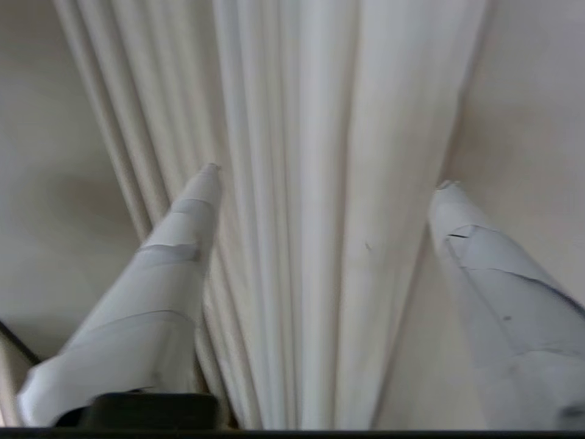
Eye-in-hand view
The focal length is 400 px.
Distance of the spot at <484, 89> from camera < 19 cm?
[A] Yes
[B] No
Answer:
B
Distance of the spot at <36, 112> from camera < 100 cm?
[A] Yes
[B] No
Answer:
A
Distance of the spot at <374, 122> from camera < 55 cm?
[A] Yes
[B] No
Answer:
A
